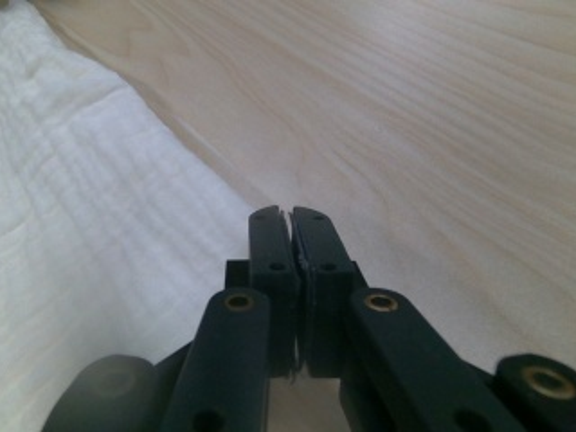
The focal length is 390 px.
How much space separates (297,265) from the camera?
85mm

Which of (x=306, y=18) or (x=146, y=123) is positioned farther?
(x=306, y=18)

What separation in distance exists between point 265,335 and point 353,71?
0.141 m

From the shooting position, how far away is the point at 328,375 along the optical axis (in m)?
0.078

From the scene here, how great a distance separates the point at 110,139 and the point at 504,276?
0.502 ft

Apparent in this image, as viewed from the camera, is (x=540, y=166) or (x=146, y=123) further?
(x=146, y=123)

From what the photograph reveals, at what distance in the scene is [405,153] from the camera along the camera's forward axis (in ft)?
0.480

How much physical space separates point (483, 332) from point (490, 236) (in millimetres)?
30

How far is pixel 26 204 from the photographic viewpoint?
0.492 feet

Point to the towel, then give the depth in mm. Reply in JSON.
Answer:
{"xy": [6, 224], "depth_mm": 146}

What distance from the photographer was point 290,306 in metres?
0.077

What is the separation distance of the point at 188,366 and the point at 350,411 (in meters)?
0.034

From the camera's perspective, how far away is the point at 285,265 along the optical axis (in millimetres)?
78

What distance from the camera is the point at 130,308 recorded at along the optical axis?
12.1 centimetres

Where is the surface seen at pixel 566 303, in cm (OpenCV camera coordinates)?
(7.6, 2.4, 11.4)

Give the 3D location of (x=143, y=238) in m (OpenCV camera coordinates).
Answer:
(-0.051, 0.008, 0.135)

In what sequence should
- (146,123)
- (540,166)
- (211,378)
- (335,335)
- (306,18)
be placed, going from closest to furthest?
(211,378) → (335,335) → (540,166) → (146,123) → (306,18)

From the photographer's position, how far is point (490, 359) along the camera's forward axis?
0.108 metres
